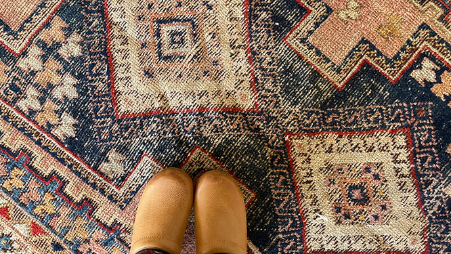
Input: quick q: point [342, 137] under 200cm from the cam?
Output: Yes.
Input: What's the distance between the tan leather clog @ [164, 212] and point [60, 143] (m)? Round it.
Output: 0.24m.
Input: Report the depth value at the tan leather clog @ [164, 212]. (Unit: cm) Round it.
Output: 106cm.
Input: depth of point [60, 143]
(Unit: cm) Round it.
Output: 113cm.
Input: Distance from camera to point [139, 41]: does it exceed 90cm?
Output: Yes.
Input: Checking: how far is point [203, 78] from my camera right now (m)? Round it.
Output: 1.10m.
